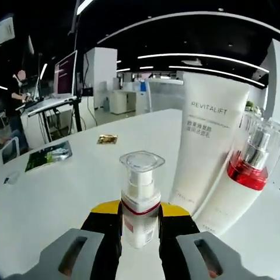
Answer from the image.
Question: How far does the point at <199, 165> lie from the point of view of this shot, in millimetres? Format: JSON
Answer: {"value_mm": 98}

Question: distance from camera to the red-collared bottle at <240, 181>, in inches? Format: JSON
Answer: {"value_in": 2.5}

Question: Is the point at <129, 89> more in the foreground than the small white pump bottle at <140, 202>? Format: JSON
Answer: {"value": false}

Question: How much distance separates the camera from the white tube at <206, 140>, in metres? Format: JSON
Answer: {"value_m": 0.091}

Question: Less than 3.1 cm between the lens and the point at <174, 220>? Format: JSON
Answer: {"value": false}

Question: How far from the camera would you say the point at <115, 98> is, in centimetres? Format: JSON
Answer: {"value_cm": 340.4}

